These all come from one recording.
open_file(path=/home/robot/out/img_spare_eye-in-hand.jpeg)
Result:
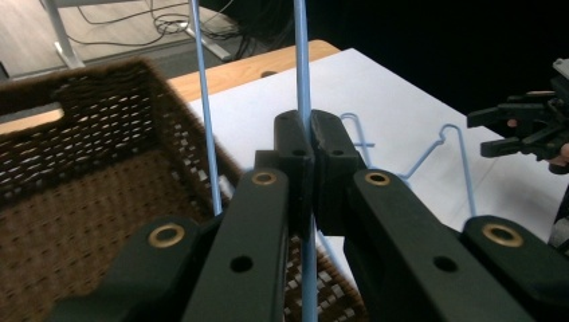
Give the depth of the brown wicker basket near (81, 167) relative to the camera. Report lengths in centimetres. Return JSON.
{"estimate_cm": 33.3}

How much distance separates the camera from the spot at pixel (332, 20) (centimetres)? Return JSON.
{"estimate_cm": 148.7}

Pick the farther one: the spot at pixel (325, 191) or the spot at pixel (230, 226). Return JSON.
{"estimate": "spot at pixel (325, 191)"}

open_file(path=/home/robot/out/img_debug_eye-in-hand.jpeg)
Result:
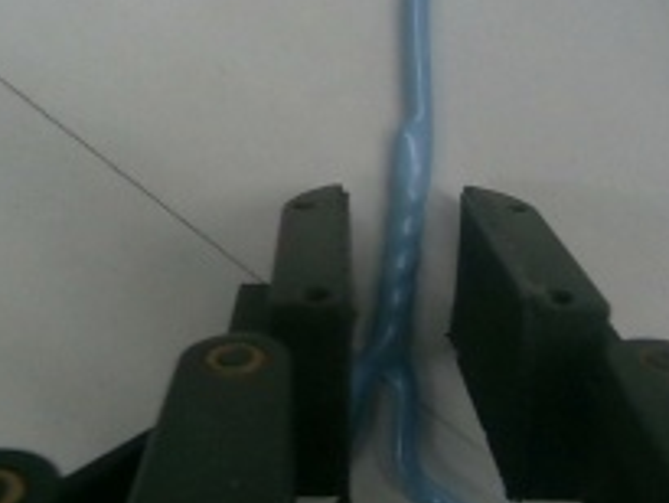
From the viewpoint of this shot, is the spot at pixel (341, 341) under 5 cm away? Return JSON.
{"estimate": false}

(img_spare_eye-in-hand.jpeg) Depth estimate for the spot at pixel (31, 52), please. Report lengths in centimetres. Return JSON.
{"estimate_cm": 149.3}

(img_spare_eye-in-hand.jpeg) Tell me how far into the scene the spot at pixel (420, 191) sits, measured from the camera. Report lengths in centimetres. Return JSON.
{"estimate_cm": 42.1}

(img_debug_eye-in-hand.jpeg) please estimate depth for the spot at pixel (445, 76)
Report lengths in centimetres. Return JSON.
{"estimate_cm": 10.9}

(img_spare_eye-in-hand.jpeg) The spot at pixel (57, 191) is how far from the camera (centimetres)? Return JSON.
{"estimate_cm": 30.7}

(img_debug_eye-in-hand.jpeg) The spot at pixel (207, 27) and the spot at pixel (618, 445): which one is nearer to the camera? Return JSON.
{"estimate": "spot at pixel (618, 445)"}

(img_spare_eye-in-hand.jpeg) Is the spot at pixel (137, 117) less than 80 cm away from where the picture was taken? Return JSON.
{"estimate": true}

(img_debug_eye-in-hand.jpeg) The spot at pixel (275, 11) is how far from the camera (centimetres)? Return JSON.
{"estimate_cm": 10.9}

